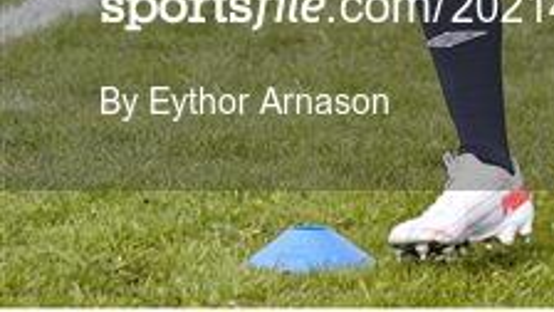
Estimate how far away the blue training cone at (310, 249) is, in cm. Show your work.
Opposite edges: (248, 264), (368, 254)
Actual span ≈ 20.6 cm
Span in the image = sqrt((368 - 248)^2 + (264 - 254)^2) = 120 px
Focal length ≈ 6510 px
Distance = focal length * actual span / span in the image = 6510 * 20.6 / 120 = 1117.5 cm
